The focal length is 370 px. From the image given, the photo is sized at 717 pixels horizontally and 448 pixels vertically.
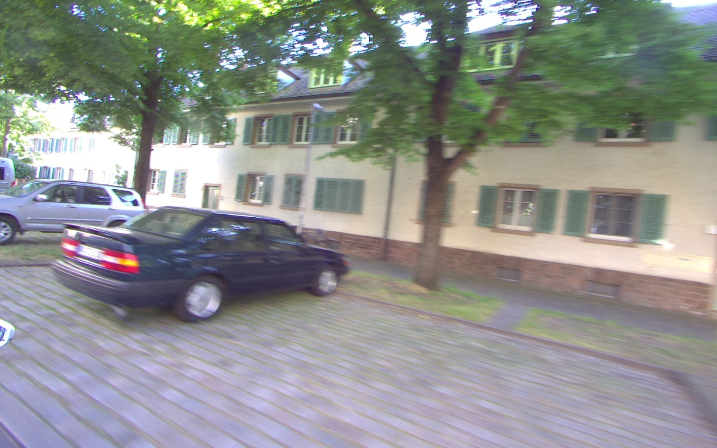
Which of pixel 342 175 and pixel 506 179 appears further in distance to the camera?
pixel 342 175

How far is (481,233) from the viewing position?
12626 millimetres

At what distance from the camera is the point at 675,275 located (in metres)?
10.0

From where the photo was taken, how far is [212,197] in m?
19.9

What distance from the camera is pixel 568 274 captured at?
11.3 meters

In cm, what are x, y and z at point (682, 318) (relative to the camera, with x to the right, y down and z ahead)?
(788, 199, 901)

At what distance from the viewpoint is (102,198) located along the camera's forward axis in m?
10.3

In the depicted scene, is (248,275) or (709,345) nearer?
(248,275)

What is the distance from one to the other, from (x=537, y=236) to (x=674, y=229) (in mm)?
3383

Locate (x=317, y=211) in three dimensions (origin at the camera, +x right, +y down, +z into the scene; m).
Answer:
(-1.87, -0.97, 16.16)

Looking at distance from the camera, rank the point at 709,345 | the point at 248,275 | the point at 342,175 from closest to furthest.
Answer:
the point at 248,275, the point at 709,345, the point at 342,175

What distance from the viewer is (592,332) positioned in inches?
253

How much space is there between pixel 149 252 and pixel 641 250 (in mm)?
12102

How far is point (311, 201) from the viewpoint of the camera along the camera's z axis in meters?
16.4

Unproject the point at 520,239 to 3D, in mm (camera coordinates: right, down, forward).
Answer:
(5235, 183, 12026)

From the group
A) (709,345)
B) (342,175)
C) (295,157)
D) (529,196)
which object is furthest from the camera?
(295,157)

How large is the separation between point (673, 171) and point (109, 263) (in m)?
13.1

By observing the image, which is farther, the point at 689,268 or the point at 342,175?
the point at 342,175

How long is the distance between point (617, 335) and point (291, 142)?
14.5m

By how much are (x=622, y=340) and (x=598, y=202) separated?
257 inches

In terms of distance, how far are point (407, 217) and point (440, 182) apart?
5.80 meters

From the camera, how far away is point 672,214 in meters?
10.1

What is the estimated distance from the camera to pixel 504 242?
483 inches
